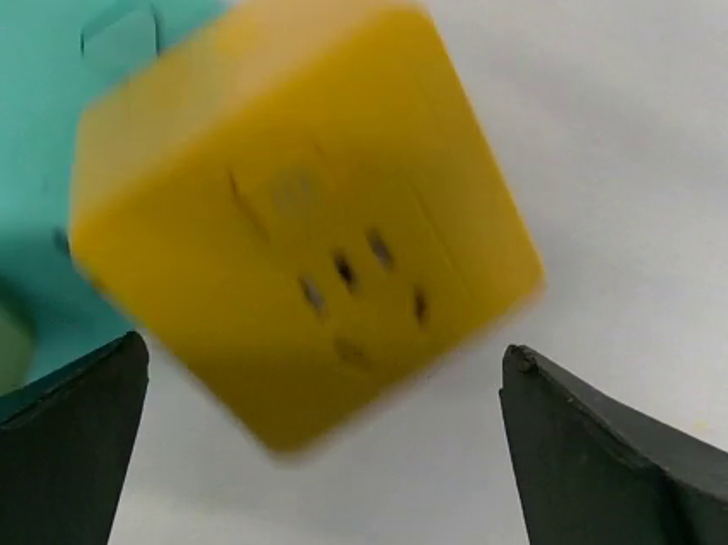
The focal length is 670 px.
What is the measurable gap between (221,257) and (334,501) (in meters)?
0.133

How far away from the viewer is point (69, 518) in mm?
109

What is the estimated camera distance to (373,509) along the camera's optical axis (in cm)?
22.2

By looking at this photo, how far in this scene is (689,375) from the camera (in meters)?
0.235

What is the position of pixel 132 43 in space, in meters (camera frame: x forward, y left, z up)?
(0.169, 0.059, 0.058)

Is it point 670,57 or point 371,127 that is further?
point 670,57

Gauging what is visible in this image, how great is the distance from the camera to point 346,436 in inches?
8.34

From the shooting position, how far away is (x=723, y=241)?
0.732ft

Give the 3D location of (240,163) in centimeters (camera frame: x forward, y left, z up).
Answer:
(10.5, 2.0, 1.7)

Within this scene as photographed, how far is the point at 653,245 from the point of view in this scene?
218mm

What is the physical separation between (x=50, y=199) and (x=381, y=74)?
11.0 centimetres

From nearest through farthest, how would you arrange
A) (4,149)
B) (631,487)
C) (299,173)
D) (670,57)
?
1. (631,487)
2. (299,173)
3. (4,149)
4. (670,57)

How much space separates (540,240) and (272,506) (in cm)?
12.0

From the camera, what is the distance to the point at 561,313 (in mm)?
217

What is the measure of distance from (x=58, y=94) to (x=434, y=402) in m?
0.141

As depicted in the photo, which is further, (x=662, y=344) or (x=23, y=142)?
(x=662, y=344)

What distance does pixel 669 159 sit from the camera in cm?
21.1

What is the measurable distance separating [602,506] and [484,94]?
5.16 inches

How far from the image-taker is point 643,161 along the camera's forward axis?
8.23 inches

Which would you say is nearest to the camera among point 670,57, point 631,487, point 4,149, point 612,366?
point 631,487

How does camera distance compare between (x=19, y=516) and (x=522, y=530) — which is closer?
(x=19, y=516)

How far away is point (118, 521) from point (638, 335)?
0.585 ft

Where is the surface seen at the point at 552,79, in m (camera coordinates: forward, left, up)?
(0.196, -0.055, 0.056)
